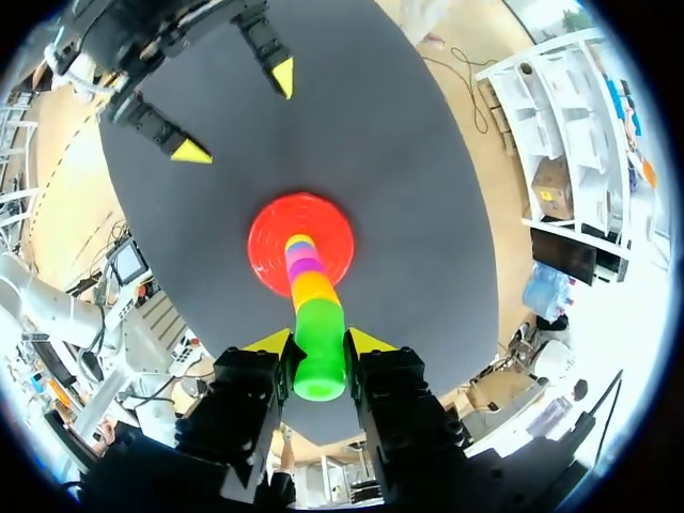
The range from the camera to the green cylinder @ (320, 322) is 11.7 cm.
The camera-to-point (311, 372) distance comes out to 9.1 cm.
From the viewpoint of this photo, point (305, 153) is 33.4 cm away.
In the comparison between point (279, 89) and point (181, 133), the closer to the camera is point (181, 133).
